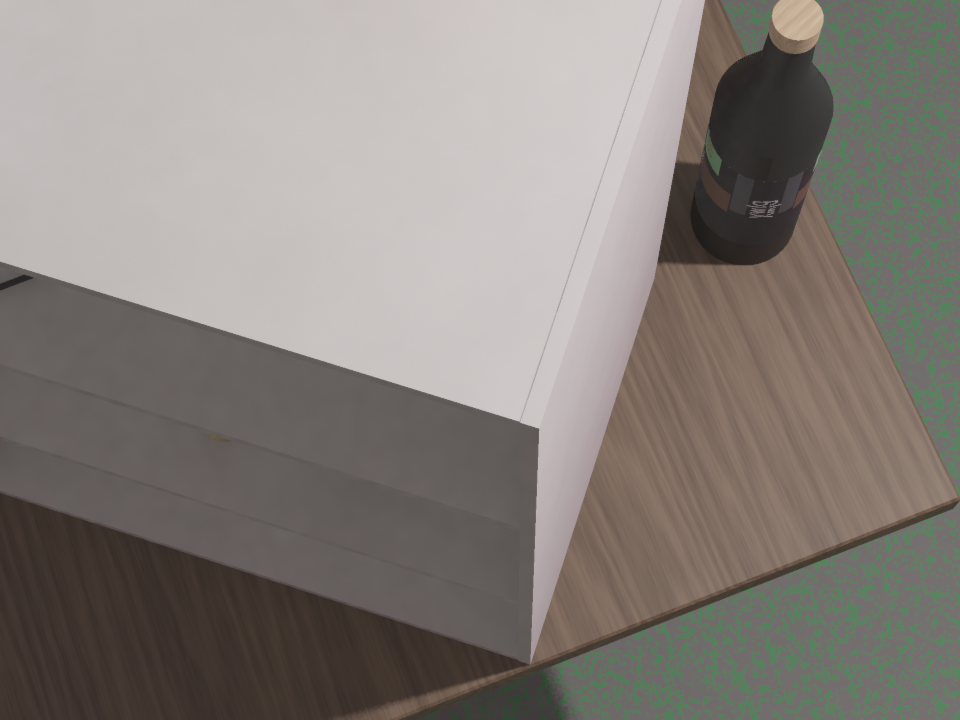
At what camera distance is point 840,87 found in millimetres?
2204

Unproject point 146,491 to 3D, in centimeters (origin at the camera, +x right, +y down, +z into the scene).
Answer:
(-23.1, 9.1, 139.2)

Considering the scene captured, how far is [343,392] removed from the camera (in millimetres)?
1030

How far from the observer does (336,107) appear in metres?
0.88

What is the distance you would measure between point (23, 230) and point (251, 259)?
0.327 feet

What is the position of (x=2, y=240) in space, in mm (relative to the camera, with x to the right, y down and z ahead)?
(-205, -51, 863)

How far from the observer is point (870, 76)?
220.8 centimetres

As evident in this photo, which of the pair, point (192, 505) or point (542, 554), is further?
point (192, 505)

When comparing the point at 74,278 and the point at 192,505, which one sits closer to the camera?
the point at 74,278

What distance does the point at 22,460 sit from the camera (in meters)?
1.40

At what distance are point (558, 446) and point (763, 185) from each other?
395mm

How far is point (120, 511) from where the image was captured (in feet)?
4.55

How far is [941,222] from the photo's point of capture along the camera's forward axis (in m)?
2.15

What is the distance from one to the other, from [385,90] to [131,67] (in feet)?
0.37

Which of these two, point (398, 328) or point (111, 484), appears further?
point (111, 484)

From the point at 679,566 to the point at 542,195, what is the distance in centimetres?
56.5

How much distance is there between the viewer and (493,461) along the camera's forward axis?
3.335 feet

